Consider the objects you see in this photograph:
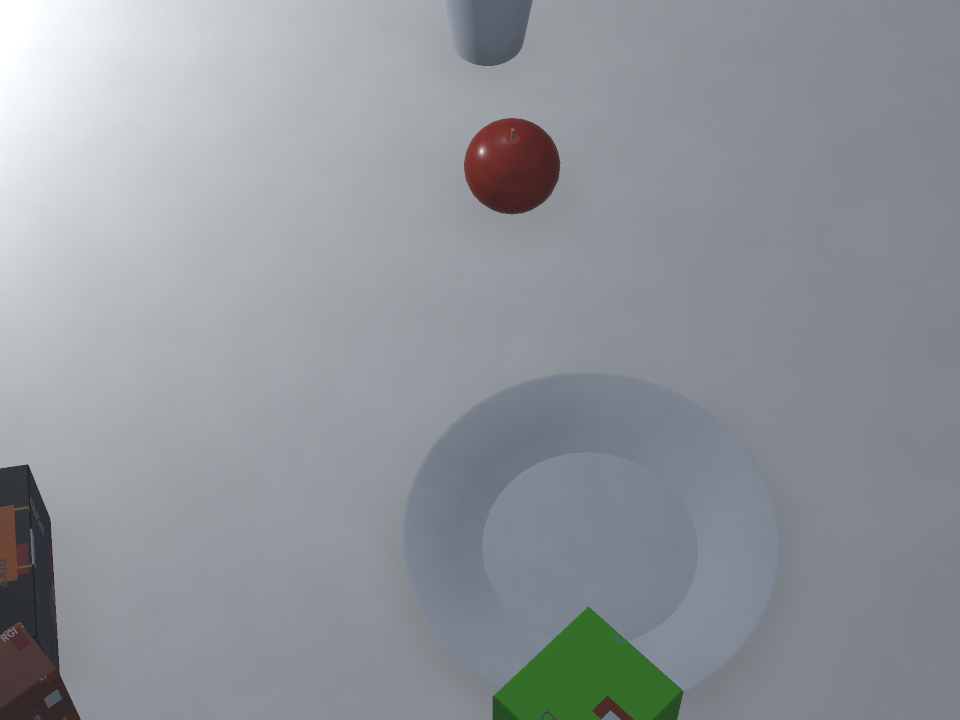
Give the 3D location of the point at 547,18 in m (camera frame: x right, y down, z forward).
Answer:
(0.054, -0.273, 1.584)

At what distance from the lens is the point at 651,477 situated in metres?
1.36

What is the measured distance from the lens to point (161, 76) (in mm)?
1554

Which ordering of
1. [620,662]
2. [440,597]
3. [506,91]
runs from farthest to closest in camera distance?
[506,91] → [440,597] → [620,662]

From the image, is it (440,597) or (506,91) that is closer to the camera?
(440,597)

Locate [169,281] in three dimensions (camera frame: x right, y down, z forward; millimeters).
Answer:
(-227, -57, 1451)

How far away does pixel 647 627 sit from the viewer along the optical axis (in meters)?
1.30

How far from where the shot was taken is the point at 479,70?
1556 millimetres

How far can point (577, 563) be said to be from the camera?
4.347 ft

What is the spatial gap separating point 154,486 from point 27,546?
13.1cm

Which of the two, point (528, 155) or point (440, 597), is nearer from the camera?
point (440, 597)

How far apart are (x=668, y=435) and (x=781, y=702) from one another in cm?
20.1

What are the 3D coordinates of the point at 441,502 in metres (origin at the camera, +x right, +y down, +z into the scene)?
(-0.026, 0.096, 1.337)

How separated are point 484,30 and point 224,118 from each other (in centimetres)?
21.2

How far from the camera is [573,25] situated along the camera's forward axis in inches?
62.21

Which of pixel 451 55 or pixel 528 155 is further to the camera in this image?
pixel 451 55

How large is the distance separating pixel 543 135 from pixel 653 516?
0.979ft

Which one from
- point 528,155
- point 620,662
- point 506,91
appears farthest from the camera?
point 506,91

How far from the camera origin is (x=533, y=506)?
134.8 cm

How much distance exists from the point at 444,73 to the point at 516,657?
50.1cm

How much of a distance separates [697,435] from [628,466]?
5.2 centimetres

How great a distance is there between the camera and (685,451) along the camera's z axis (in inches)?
53.57

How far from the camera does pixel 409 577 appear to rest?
1298 millimetres
